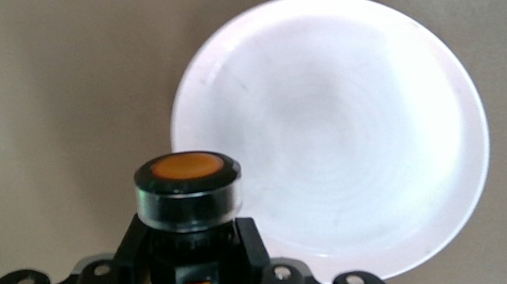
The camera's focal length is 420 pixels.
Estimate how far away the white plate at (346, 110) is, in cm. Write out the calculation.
Actual size ≈ 17.8 cm
Edges: (236, 18), (445, 245)
Apparent size = √((445 − 236)² + (245 − 18)²) = 309 px
Depth = focal length × actual size / apparent size = 420 × 17.8 / 309 = 24.2 cm
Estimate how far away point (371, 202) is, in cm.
25.4
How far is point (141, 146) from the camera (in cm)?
30.1
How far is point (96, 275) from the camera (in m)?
0.115
